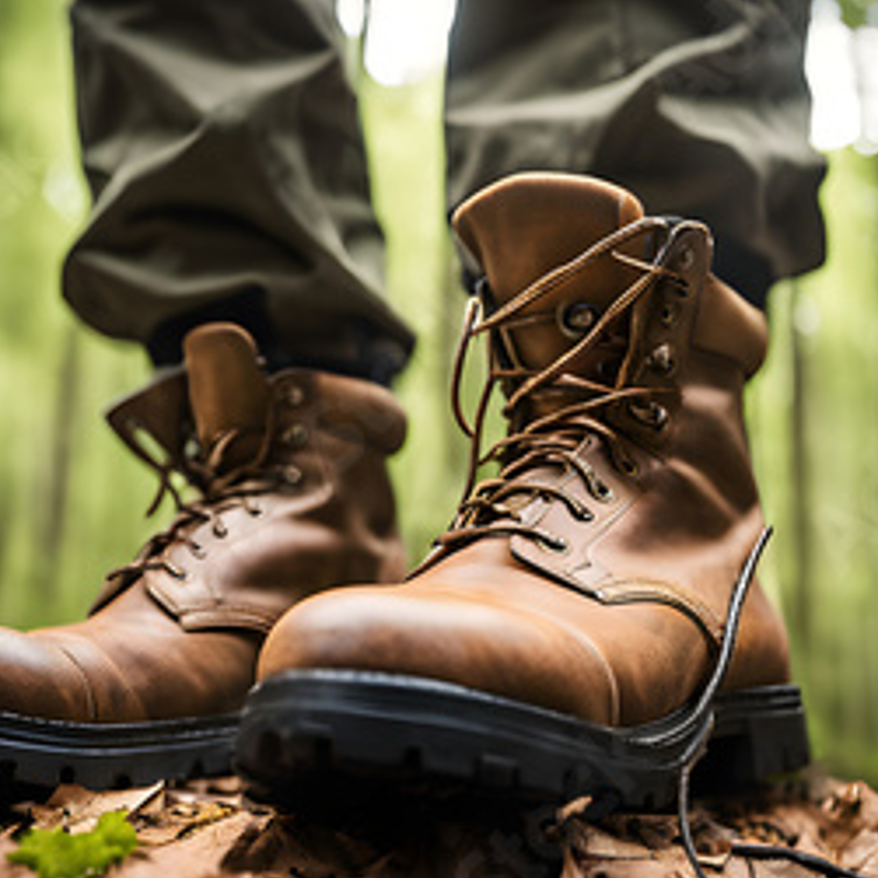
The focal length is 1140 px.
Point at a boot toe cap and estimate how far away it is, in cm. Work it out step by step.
Position in the image: (445, 645)
Opposite edges: (281, 620), (610, 673)
Apparent span = √((610 - 281)² + (673 - 620)²) = 333 px
Real span ≈ 11.1 cm
Distance from the camera = focal length × real span / apparent span = 1140 × 11.1 / 333 = 38.0 cm
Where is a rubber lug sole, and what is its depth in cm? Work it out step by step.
Position in the image: (494, 746)
Opposite edges: (243, 739), (809, 753)
Apparent span = √((809 - 243)² + (753 - 739)²) = 566 px
Real span ≈ 18.1 cm
Distance from the camera = focal length × real span / apparent span = 1140 × 18.1 / 566 = 36.5 cm
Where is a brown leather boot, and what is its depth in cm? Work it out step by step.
Position in the image: (561, 547)
Opposite edges: (470, 785), (687, 225)
Apparent span = √((687 - 470)² + (785 - 225)²) = 601 px
Real span ≈ 25.4 cm
Distance from the camera = focal length × real span / apparent span = 1140 × 25.4 / 601 = 48.2 cm
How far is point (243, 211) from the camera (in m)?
0.655
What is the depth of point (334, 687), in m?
0.365
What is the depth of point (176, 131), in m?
0.659
